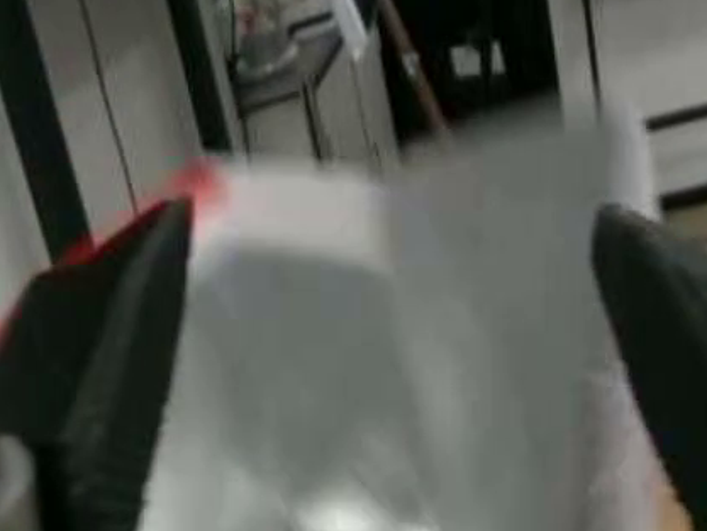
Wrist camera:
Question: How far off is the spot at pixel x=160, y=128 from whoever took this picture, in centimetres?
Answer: 128.3 centimetres or so.

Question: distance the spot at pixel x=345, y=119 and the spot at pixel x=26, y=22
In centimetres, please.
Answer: Around 127.7 centimetres, point to point.

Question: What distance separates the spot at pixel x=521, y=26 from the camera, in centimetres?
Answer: The spot at pixel x=521, y=26 sits about 256.3 centimetres away.

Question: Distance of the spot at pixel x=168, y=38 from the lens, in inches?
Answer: Its depth is about 54.1 inches.

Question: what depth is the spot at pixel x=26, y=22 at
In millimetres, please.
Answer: Roughly 865 millimetres from the viewpoint.

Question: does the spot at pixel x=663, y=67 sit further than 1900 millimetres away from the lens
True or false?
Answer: true

